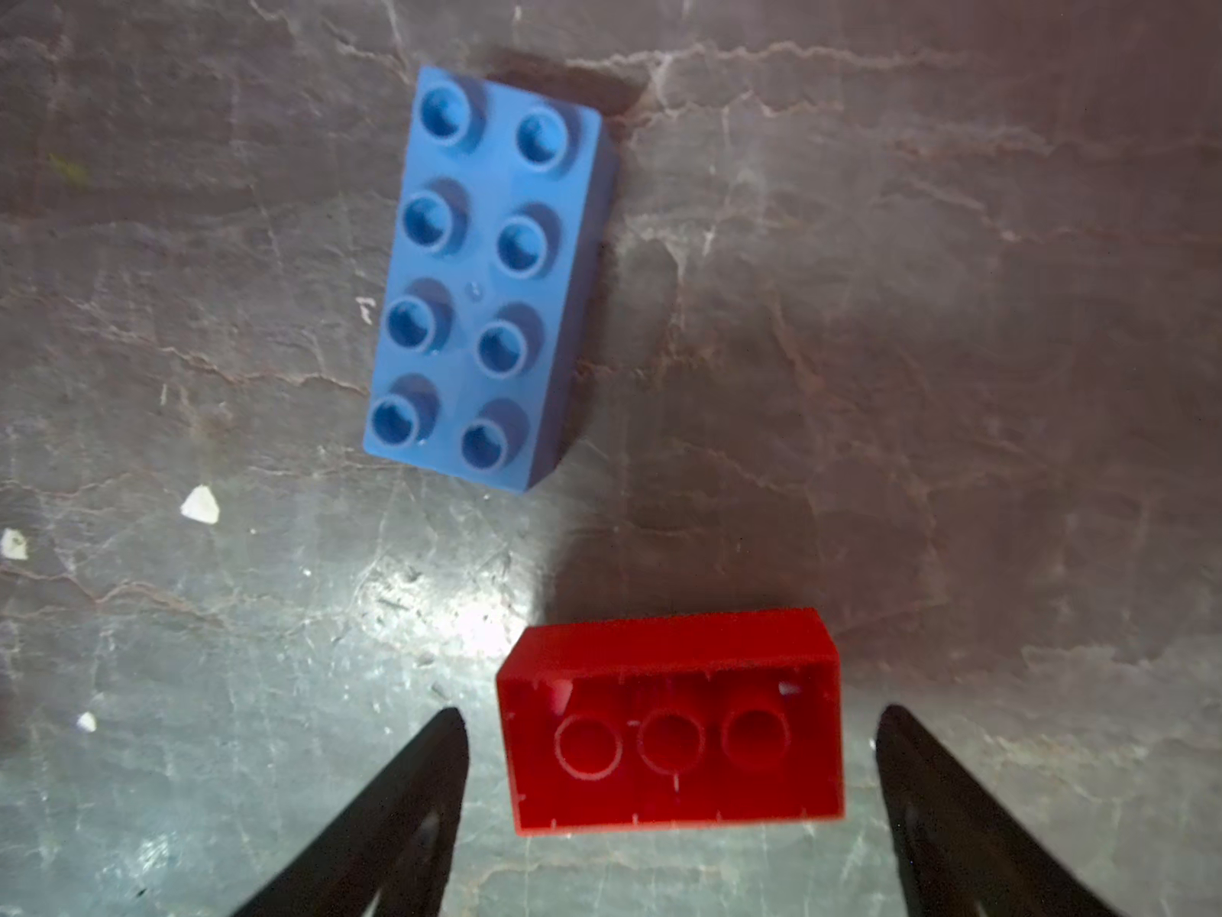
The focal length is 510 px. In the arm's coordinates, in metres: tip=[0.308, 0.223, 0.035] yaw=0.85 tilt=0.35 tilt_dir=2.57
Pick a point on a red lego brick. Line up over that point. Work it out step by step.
Red lego brick: pixel (667, 720)
Spot straight below the gripper: (676, 727)
Error right in the picture ≈ -0.001 m
Error up in the picture ≈ 0.000 m
Picture right, in the arm's axes = (cos(yaw), sin(yaw)) = (cos(0.85), sin(0.85)) = (0.660, 0.751)
Picture up, in the arm's axes = (-sin(yaw), cos(yaw)) = (-0.751, 0.660)
Move = error right × picture right + error up × picture up = -0.001 × (0.660, 0.751) + 0.000 × (-0.751, 0.660) = (-0.001, -0.001) m
Target = tip + move = (0.308, 0.223) + (-0.001, -0.001) = (0.307, 0.222) m
Length of the move = √((-0.001)² + (-0.001)²) = 0.001 m
Lined up before the move (within 0.02 m)? 0.001 < 0.02, so yes
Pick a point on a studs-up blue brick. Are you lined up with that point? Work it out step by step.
Studs-up blue brick: pixel (509, 154)
Spot straight below the gripper: (676, 727)
Error right in the picture ≈ -0.028 m
Error up in the picture ≈ 0.097 m
Picture right, in the arm's axes = (cos(yaw), sin(yaw)) = (cos(0.85), sin(0.85)) = (0.660, 0.751)
Picture up, in the arm's axes = (-sin(yaw), cos(yaw)) = (-0.751, 0.660)
Move = error right × picture right + error up × picture up = -0.028 × (0.660, 0.751) + 0.097 × (-0.751, 0.660) = (-0.091, 0.043) m
Target = tip + move = (0.308, 0.223) + (-0.091, 0.043) = (0.217, 0.266) m
Length of the move = √((-0.091)² + 0.043²) = 0.101 m
Lined up (within 0.02 m)? 0.101 ≥ 0.02, so no
